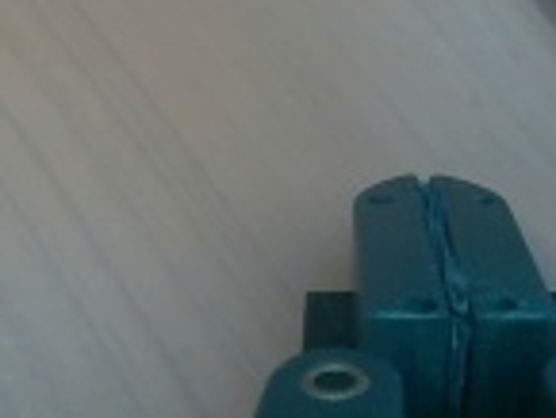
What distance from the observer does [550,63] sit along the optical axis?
0.119 m

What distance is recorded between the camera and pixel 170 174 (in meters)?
0.118

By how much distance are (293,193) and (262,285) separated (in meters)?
0.013

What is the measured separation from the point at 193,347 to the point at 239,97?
0.116 ft

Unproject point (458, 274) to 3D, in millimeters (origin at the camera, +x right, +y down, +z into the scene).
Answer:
(18, 6, 80)

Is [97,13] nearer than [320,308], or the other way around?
[320,308]

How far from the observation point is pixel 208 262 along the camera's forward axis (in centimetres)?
11.5

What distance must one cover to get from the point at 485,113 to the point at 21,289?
69mm

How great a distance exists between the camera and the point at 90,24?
12.3 centimetres

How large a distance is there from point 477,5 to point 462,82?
0.041 ft

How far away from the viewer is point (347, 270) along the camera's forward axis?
11.4cm

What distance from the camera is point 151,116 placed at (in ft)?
0.393

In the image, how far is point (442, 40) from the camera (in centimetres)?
12.0

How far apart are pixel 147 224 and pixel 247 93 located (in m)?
0.023

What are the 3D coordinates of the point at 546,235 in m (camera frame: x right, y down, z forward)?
(0.038, 0.004, 0.114)

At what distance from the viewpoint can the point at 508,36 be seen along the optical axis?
0.120 metres

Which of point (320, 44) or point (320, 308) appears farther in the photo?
point (320, 44)

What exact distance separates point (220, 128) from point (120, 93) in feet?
0.050

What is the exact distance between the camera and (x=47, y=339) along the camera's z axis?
114 mm

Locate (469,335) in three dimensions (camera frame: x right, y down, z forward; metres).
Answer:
(0.017, 0.011, 0.074)
